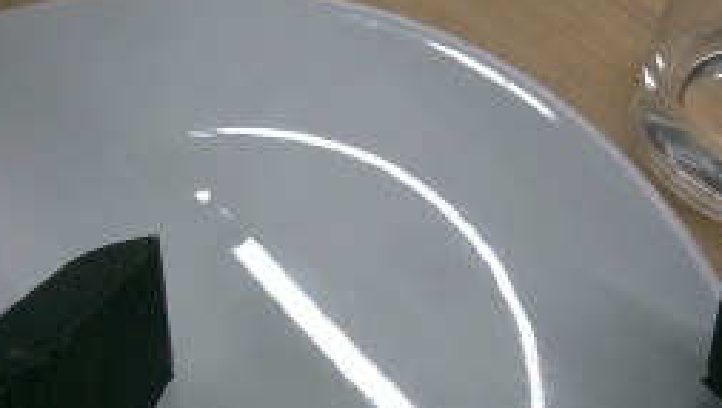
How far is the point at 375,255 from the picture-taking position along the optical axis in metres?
0.13

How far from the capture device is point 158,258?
86 millimetres

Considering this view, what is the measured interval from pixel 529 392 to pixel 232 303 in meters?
0.06

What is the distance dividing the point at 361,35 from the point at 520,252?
0.204ft

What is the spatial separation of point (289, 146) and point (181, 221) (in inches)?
1.15

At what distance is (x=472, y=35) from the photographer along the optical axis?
17.7 cm

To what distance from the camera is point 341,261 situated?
0.414 feet

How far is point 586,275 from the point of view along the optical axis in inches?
4.54

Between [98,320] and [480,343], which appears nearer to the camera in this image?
[98,320]

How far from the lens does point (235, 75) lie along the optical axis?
0.485 feet

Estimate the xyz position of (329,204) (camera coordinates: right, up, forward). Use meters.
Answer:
(-0.007, 0.000, 0.134)

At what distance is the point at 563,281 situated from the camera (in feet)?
0.38

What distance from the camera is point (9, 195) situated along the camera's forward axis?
0.440ft

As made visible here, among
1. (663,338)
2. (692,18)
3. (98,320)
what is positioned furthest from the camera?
(692,18)

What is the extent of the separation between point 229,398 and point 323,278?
0.03 metres

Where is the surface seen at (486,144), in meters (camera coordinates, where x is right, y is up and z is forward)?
(0.027, 0.013, 0.132)

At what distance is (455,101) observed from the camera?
0.14 metres

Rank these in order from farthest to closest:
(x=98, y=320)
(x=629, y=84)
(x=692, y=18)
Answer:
(x=629, y=84) > (x=692, y=18) > (x=98, y=320)

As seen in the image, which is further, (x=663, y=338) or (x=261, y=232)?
(x=261, y=232)

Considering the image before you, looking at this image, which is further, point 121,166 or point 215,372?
point 121,166

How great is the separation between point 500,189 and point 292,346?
5.3 cm

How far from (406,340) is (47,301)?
0.07m

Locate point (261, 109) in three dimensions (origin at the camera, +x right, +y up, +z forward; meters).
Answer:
(-0.023, 0.022, 0.146)
